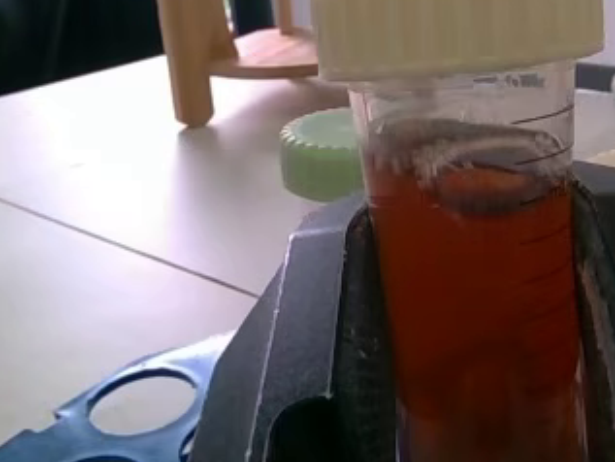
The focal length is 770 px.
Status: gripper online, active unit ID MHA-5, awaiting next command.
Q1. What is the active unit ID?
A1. MHA-5

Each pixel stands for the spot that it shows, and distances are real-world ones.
Q2. What's the straight distance from pixel (551, 103) over to pixel (447, 307)? Answer in a sentence.
A2. The direct distance between pixel (551, 103) and pixel (447, 307) works out to 2.4 cm.

Q3. how far away is the cream screw cap at (458, 16) from pixel (451, 212)
Reply in plain English.
A3. Straight-line distance, pixel (451, 212) to the cream screw cap at (458, 16): 2.0 cm.

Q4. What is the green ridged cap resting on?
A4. The green ridged cap is resting on the pale tabletop.

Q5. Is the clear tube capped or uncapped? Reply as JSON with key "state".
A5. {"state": "capped"}

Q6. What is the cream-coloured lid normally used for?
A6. It is used to close the tube and keep its contents from spilling.

Q7. Give me the depth of the cream screw cap at (458, 16). Answer in a sentence.
A7. Relative to the camera, the cream screw cap at (458, 16) sits at a depth of 7.0 cm.

Q8. How far is pixel (493, 212) from where the picture was taken? Answer in a sentence.
A8. Pixel (493, 212) sits 7.7 cm from the camera.

